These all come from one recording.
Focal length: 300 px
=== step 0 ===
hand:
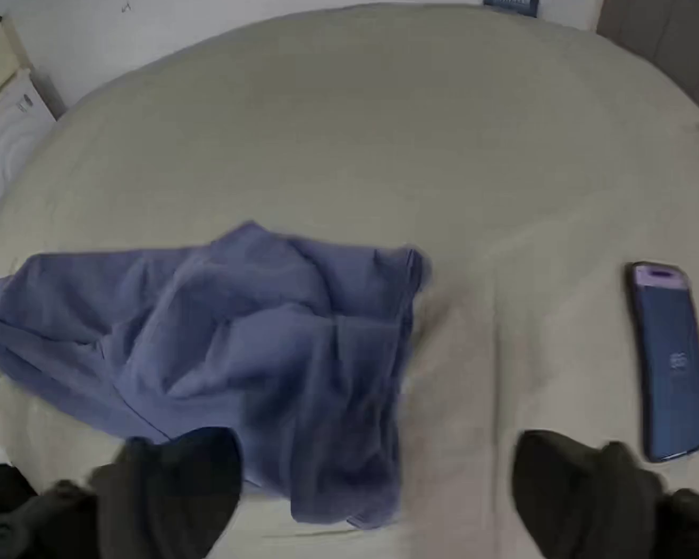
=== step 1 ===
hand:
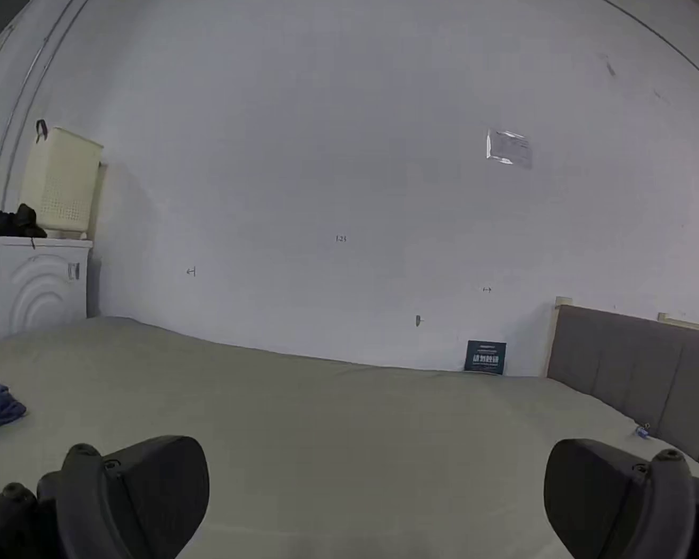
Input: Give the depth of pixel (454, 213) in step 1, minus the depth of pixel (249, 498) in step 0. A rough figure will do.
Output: 0.99 metres
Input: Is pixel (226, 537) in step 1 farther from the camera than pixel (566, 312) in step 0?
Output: yes
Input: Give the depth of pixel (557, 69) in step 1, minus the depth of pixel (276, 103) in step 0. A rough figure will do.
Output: 0.75 metres
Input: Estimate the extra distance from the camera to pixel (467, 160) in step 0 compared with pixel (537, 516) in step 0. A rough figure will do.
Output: 0.18 metres
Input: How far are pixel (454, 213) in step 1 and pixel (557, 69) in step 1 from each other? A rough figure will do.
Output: 1.08 metres
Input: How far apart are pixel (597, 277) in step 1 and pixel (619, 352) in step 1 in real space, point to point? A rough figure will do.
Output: 0.64 metres
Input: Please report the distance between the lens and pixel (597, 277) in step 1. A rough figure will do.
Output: 1.09 metres
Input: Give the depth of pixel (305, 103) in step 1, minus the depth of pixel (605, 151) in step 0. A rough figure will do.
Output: 0.94 metres
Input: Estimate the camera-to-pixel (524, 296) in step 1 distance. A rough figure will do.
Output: 1.12 metres
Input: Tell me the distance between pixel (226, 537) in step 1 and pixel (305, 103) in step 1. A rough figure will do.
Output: 1.40 metres
